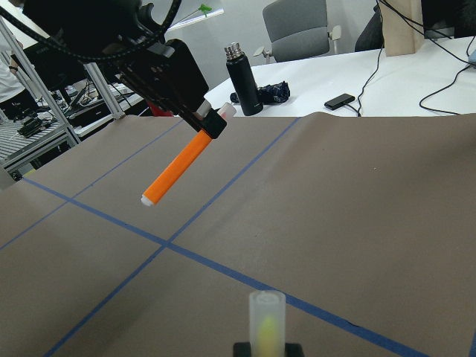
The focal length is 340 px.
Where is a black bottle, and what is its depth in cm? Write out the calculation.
Pixel: (239, 67)
Opposite edges: (232, 82), (252, 75)
Span in the image = √((252 − 232)² + (82 − 75)²) = 21 px
True span ≈ 6.6 cm
Depth = focal length × true span / span in the image = 340 × 6.6 / 21 = 106.9 cm
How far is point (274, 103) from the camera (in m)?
1.15
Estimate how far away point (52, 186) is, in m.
0.94
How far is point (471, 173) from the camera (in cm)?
43.2
